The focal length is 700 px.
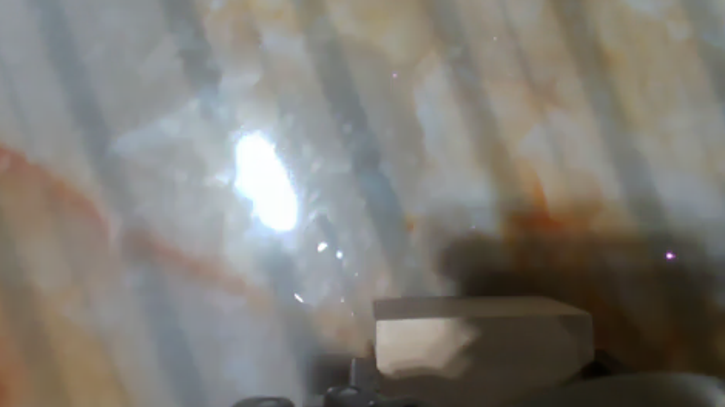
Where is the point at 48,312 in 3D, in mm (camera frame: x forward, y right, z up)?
(253, -114, -39)

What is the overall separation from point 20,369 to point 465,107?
18.7cm

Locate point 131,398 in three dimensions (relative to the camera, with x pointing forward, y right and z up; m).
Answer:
(0.253, -0.084, -0.071)

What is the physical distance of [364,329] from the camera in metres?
0.26

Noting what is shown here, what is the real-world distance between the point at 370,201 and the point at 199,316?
75mm

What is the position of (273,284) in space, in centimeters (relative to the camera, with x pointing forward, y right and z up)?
(25.5, -3.3, -3.0)

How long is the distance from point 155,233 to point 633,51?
188 mm

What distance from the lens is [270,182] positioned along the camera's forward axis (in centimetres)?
25.6

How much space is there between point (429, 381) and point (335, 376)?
0.278 feet

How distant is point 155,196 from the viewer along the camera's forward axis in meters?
0.26

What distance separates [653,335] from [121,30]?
224 millimetres

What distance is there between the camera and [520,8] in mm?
258

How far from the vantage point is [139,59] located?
255 mm

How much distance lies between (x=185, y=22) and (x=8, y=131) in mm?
75

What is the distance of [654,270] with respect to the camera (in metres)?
0.26

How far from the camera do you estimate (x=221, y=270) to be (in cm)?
25.5

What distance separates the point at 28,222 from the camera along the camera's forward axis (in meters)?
0.25

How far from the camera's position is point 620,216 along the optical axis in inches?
10.13
